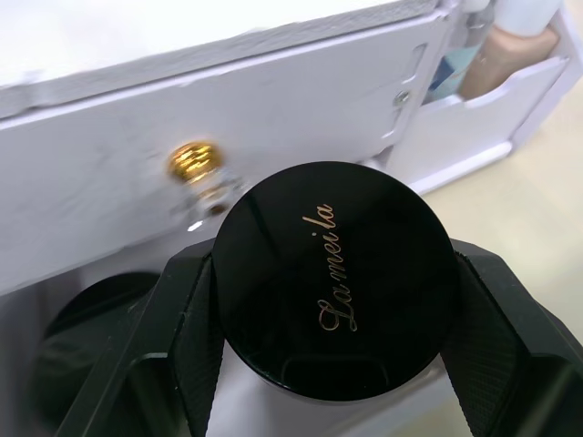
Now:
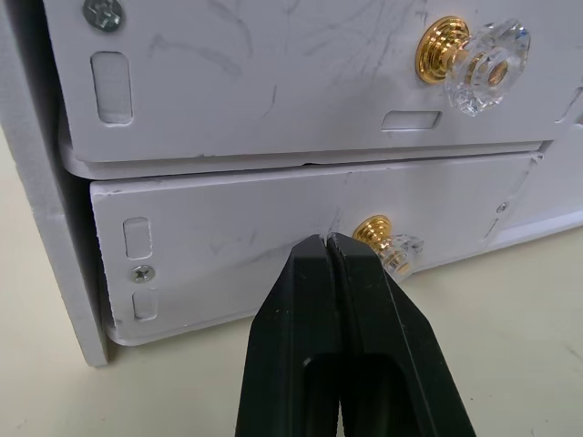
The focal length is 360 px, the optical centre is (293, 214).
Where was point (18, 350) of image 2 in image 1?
out of view
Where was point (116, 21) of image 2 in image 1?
out of view
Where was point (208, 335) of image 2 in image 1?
hidden
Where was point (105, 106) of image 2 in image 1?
out of view
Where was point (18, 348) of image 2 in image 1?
out of view
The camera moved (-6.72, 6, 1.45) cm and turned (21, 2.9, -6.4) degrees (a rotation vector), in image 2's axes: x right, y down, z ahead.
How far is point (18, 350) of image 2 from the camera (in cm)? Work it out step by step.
In image 1: out of view, so can't triangulate
Depth ≈ 10.1 cm
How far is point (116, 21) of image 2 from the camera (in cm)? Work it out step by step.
In image 1: out of view, so can't triangulate
Depth ≈ 5.4 cm
